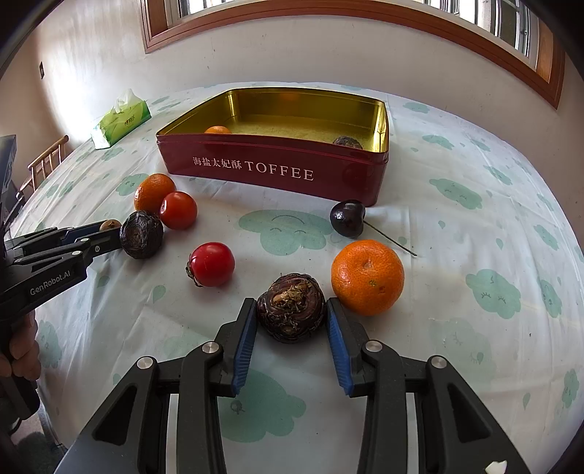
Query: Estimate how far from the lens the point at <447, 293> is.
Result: About 12.8 centimeters.
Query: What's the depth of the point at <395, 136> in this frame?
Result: About 27.0 centimeters.
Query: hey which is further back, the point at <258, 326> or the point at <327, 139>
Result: The point at <327, 139>.
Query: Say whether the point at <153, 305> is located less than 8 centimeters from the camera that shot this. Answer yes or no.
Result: No.
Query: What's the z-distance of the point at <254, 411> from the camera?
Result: About 9.3 centimeters.
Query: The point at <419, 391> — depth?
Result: About 6.1 centimeters.
